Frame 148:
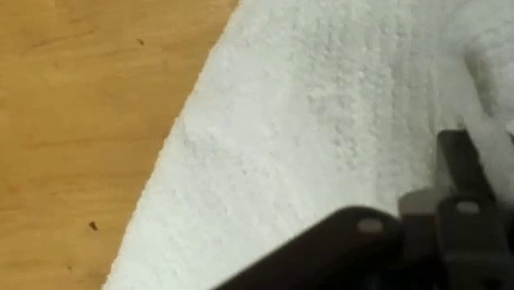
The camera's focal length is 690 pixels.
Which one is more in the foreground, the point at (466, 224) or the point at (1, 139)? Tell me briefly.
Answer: The point at (466, 224) is nearer the lens.
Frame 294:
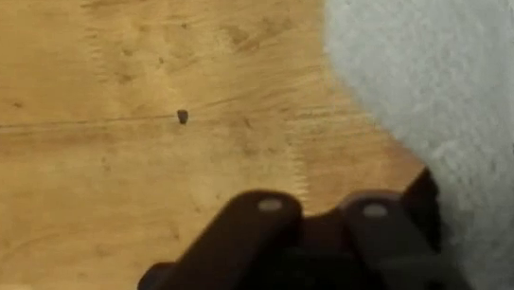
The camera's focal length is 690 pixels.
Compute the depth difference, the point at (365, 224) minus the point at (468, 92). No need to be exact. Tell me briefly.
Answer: Close to -3 cm.
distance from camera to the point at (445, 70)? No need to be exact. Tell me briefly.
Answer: 15 cm.
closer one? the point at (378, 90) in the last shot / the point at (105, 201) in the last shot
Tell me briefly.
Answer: Should be the point at (378, 90) in the last shot.
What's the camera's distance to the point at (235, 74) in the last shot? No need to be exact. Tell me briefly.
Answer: It's roughly 29 cm from the lens.
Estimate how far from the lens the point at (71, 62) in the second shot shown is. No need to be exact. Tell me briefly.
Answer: Approximately 31 cm.
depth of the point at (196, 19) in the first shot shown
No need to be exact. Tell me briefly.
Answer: Estimated at 30 cm.
